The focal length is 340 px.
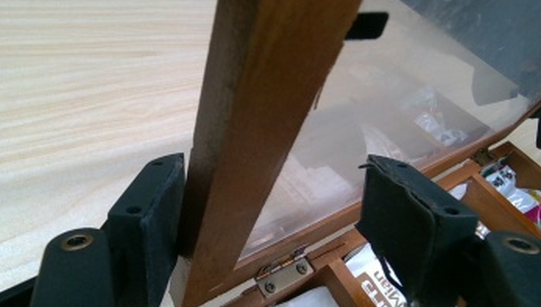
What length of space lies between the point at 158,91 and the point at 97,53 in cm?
6.0

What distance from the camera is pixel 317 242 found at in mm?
147

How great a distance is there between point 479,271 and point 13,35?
1.015ft

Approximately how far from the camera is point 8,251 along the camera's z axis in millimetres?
146

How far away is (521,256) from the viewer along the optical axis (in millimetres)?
62

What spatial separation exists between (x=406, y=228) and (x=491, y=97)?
143mm

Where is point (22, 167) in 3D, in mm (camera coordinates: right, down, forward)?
(-136, 8, 175)

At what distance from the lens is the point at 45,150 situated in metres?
0.19

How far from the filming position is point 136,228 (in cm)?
6.5

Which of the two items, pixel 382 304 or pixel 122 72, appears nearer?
pixel 382 304

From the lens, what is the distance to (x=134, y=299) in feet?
0.23

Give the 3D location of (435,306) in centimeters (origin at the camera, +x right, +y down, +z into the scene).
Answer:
(3.6, 3.4, 7.6)

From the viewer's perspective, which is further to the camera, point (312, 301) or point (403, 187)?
point (312, 301)

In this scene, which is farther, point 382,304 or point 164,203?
point 382,304

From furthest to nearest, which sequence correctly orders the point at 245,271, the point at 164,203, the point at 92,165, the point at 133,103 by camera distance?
the point at 133,103, the point at 92,165, the point at 245,271, the point at 164,203

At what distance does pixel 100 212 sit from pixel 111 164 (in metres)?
0.03

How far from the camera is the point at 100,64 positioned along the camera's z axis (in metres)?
0.25

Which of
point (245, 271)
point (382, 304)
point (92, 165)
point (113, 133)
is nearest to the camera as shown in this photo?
point (245, 271)

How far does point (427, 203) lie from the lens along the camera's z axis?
0.07 meters

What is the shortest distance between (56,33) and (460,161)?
1.000ft

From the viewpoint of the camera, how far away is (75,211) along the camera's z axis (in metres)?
0.17

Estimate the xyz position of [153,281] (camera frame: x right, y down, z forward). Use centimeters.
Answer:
(-2.5, 2.7, 7.0)

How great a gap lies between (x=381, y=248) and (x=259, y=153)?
0.159 feet
